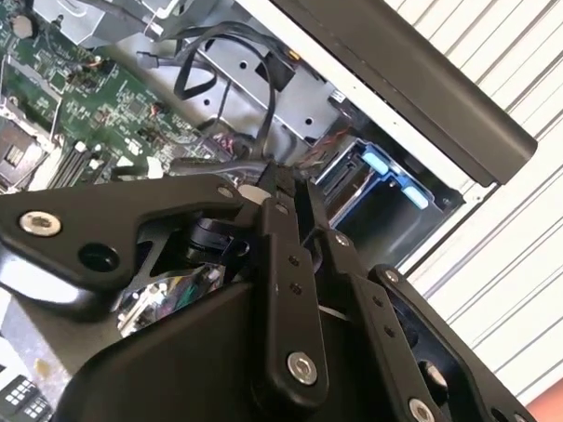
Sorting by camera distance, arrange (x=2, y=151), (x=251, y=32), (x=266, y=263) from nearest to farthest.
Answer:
(x=266, y=263) → (x=251, y=32) → (x=2, y=151)

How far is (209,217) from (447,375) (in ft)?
0.248

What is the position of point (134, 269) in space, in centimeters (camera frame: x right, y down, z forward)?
(-2.8, 1.1, 7.0)

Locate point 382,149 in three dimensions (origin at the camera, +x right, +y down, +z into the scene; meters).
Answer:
(0.058, -0.036, 0.213)

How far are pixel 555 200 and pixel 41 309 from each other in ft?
1.418

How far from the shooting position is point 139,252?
0.293 ft

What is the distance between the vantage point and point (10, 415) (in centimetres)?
32.5

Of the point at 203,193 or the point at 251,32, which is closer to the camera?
the point at 203,193

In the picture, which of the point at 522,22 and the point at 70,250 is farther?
the point at 522,22

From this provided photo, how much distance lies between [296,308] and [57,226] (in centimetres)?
4.9

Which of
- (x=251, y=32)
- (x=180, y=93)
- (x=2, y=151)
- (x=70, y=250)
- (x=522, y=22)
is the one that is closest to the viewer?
(x=70, y=250)

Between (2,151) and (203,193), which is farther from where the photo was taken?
(2,151)

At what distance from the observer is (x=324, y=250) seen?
0.396 feet

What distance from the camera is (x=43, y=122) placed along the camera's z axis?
0.358 metres

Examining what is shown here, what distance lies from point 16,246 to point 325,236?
8.8cm

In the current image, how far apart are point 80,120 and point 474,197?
349 millimetres

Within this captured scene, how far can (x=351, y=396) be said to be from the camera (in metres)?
0.073

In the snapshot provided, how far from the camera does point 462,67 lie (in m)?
0.339

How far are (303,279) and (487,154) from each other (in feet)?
0.497

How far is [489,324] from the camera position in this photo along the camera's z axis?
0.398 meters

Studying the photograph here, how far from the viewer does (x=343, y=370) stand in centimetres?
7.8

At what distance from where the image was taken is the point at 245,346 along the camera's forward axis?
7.2cm

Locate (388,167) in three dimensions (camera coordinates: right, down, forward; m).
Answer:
(0.062, -0.025, 0.214)
